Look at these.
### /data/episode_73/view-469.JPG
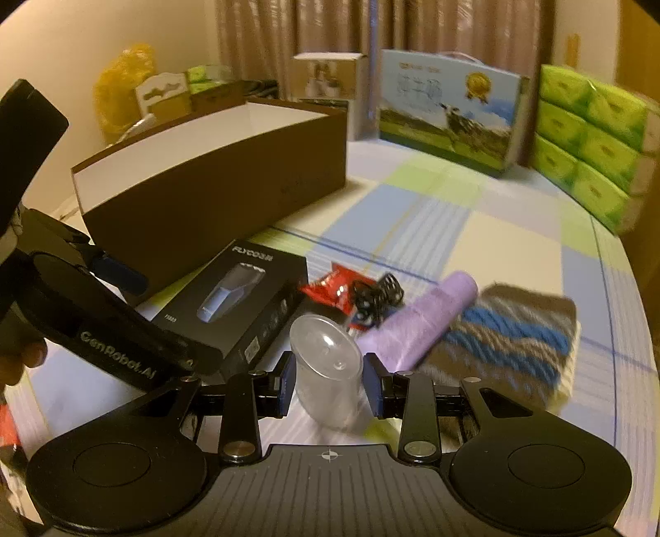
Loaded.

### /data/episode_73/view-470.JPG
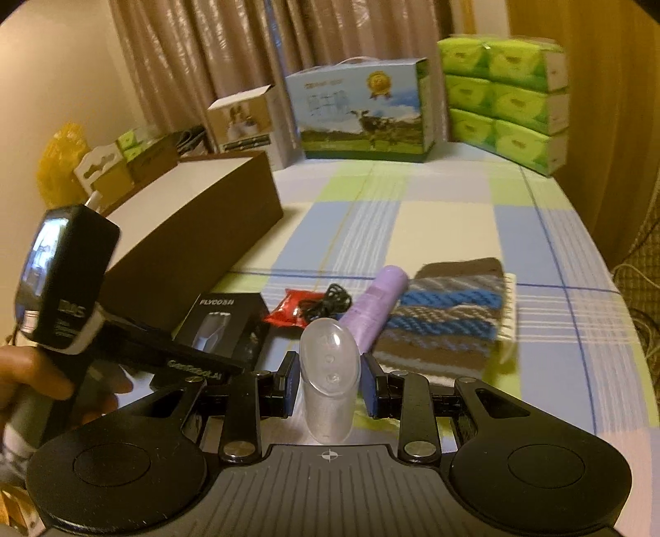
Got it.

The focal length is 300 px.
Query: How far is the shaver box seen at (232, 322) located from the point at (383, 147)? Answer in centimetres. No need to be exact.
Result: 46
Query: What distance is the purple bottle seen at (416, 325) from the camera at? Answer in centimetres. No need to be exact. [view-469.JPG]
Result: 20
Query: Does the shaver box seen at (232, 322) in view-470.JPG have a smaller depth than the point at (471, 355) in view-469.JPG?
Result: nope
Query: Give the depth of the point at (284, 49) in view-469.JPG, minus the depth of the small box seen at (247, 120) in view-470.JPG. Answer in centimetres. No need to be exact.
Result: 70
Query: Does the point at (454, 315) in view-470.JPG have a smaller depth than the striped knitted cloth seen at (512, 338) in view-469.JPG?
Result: nope
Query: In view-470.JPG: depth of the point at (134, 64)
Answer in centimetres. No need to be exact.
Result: 125
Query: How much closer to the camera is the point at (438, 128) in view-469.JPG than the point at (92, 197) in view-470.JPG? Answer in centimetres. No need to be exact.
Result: 41
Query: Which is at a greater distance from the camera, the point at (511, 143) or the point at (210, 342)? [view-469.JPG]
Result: point at (511, 143)
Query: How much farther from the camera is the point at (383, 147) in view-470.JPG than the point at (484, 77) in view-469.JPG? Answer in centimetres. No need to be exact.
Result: 18
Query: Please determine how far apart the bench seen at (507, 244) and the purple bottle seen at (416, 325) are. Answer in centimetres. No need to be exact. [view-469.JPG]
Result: 23
